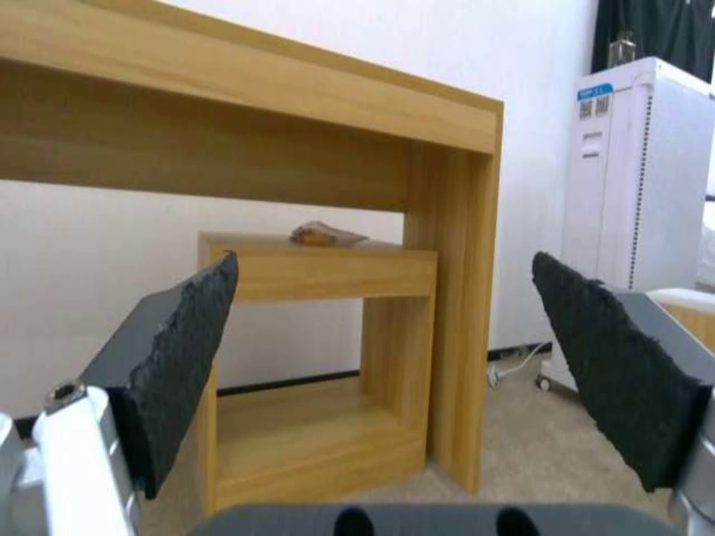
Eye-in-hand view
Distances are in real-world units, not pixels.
Straight-line distance, the point at (690, 59) to the point at (478, 128)? about 2707 mm
Straight-line distance, the point at (447, 176) to the point at (164, 77)? about 742 mm
Straight-line distance, the point at (36, 156) to the point at (97, 155)? about 110 mm
